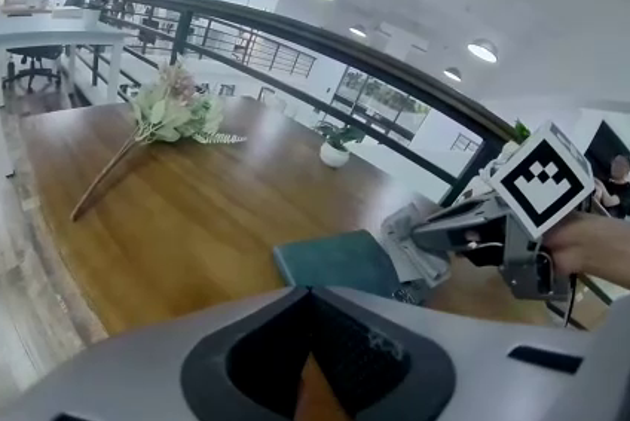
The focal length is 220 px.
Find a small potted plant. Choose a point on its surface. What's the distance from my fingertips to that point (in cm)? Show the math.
Where the fingertips would meet: pixel (323, 284), depth ≈ 11.0 cm
Small potted plant: pixel (333, 152), depth ≈ 44.5 cm
Ahead = object depth - fingertip depth = 44.5 - 11.0 = 33.5 cm
Right of the fingertips ≈ 4.3 cm
Down from the fingertips ≈ -11.0 cm
Total distance = √(ahead² + right² + down²) = √(33.5² + 4.3² + (-11.0)²) = 35.5 cm
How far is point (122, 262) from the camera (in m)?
0.15
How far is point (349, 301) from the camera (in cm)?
8.8
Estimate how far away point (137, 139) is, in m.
0.26
